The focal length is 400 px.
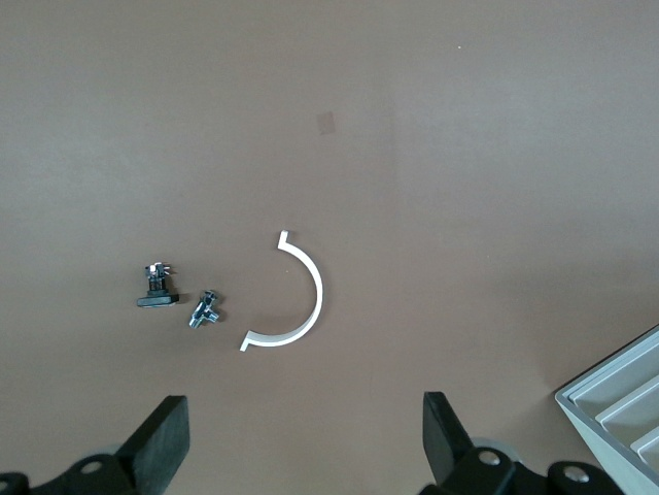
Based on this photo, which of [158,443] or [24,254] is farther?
[24,254]

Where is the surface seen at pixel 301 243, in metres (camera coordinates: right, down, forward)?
(-0.047, -0.012, 0.600)

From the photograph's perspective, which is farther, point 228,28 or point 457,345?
point 457,345

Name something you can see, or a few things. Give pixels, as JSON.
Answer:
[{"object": "white half ring", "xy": [317, 297]}]

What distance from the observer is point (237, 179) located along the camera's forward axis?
582mm

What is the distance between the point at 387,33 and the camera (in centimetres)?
55.2

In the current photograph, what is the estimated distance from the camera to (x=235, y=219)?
1.942 ft

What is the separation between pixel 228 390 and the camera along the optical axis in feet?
2.090

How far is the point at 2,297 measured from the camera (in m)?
0.605

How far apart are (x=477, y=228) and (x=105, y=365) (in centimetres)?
61.7

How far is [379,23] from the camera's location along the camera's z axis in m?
0.549

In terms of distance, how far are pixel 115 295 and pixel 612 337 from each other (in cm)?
78.4

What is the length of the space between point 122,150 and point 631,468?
800mm

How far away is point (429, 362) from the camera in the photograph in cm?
63.6

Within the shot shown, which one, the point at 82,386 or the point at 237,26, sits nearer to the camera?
the point at 237,26

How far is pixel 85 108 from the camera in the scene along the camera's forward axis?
0.561 m

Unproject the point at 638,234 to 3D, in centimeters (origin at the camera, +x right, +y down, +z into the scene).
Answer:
(47.0, -2.7, 60.7)

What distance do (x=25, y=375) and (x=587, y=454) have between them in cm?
92.9
